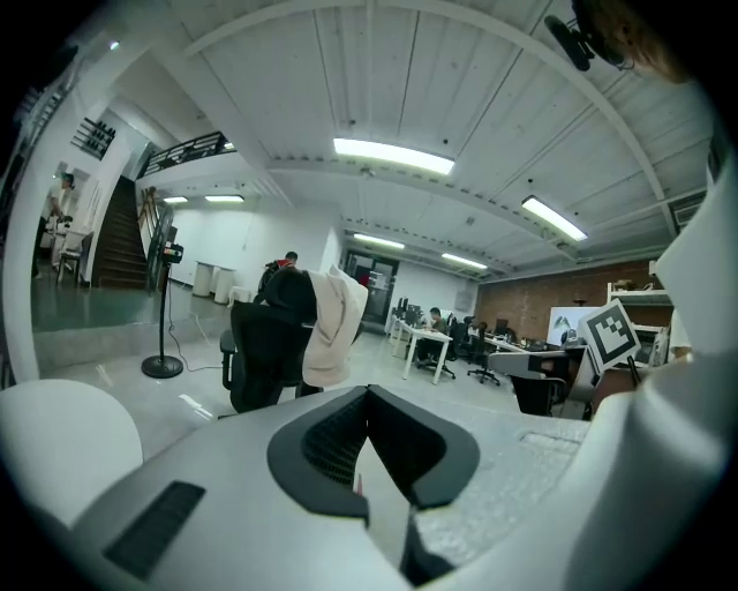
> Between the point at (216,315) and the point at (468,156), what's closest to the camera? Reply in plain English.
Comparing how far the point at (216,315) and the point at (468,156) are from the camera, the nearer is the point at (468,156).
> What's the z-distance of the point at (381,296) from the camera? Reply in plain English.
The distance from the camera to the point at (381,296) is 5.06 meters.
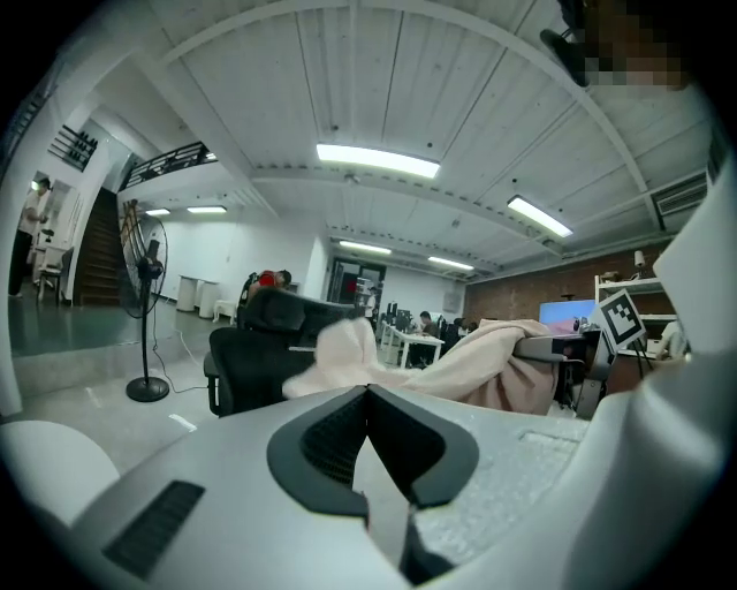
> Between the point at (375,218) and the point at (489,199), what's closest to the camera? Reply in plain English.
Comparing how far the point at (375,218) and the point at (489,199) are from the camera, the nearer is the point at (489,199).
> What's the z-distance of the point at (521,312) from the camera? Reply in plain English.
The distance from the camera to the point at (521,312) is 3.44 meters.
